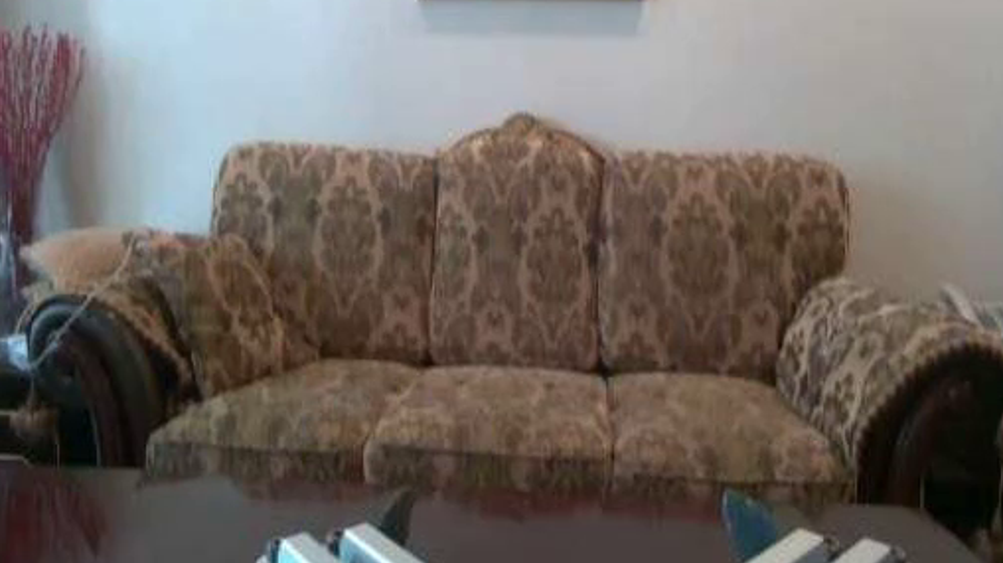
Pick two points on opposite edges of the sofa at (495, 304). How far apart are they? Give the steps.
Physical span: about 200.2 cm
Edges: (117, 281), (988, 334)
Span in the image = sqrt((988 - 117)^2 + (334 - 281)^2) = 873 px
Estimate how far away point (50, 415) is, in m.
1.541
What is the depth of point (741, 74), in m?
2.193
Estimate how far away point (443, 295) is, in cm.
198.3
